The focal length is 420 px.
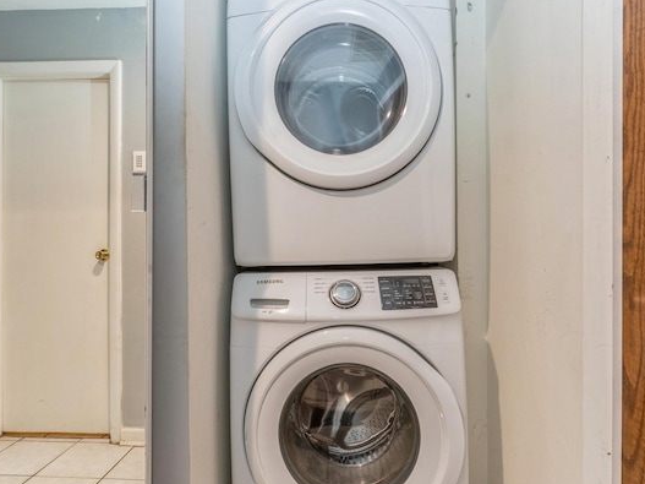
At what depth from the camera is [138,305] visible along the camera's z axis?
198cm

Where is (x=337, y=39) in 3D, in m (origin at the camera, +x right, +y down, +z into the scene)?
(0.04, -0.57, 1.18)

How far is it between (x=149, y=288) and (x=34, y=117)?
1712 millimetres

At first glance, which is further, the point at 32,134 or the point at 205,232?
the point at 32,134

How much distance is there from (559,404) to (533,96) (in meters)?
0.70

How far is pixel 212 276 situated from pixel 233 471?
490 mm

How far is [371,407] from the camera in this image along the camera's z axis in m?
1.13

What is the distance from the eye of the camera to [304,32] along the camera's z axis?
1121mm

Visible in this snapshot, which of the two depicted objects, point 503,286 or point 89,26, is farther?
point 89,26

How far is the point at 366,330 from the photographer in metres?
1.01

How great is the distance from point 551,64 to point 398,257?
0.56 meters

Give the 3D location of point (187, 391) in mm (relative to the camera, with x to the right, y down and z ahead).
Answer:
(-281, 312, 860)

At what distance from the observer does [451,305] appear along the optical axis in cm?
107

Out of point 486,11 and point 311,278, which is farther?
point 486,11

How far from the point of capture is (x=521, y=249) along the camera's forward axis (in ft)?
3.44

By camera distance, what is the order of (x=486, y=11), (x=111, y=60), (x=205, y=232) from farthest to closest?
(x=111, y=60) > (x=486, y=11) > (x=205, y=232)

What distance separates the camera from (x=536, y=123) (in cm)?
98

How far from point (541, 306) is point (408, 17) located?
82 centimetres

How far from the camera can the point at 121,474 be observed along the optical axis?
169cm

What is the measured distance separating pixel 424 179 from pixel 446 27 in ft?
1.40

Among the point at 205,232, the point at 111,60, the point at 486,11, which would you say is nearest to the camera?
the point at 205,232

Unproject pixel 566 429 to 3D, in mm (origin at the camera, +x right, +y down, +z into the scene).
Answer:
(495, 381, 840)

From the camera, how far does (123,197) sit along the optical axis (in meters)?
1.98
